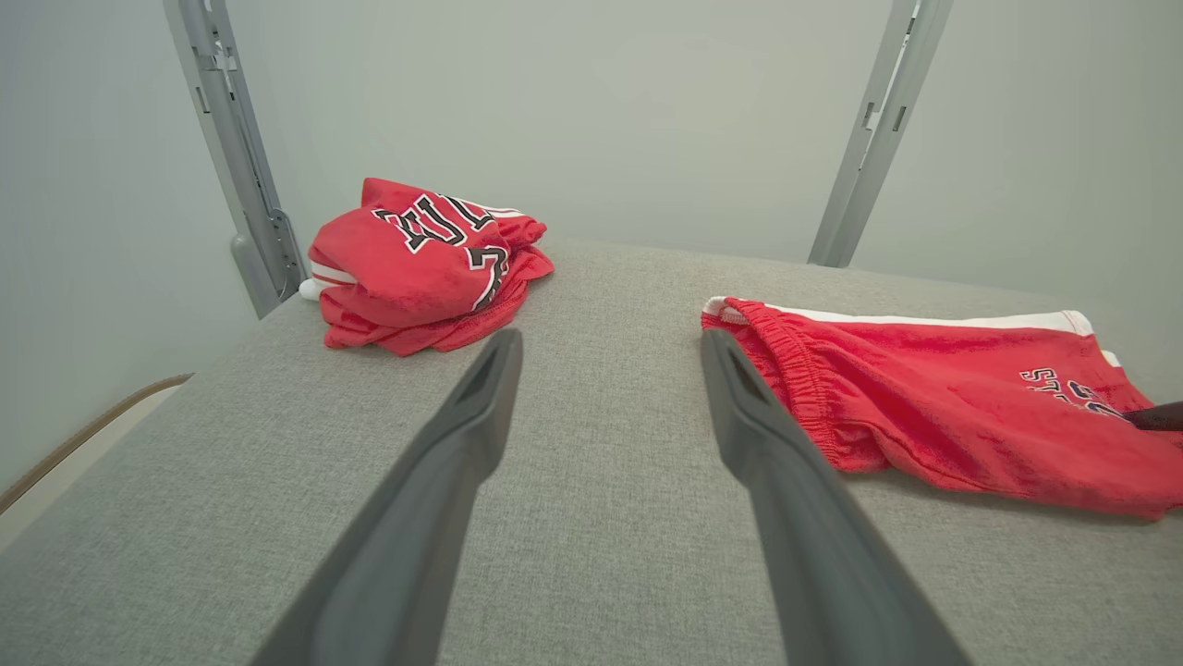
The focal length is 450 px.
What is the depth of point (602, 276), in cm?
41.6
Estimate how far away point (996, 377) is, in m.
0.291
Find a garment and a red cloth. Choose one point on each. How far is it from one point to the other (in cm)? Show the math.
Garment: pixel (958, 396), depth ~ 24.0 cm
Red cloth: pixel (429, 260), depth ~ 29.0 cm
Gap across the image ~ 31.4 cm
Depth gap = 29.0 - 24.0 = 5.0 cm
Distance = sqrt(gap across the image**2 + depth gap**2) = sqrt(31.4**2 + 5.0**2) = 31.8 cm
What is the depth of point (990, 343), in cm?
31.5
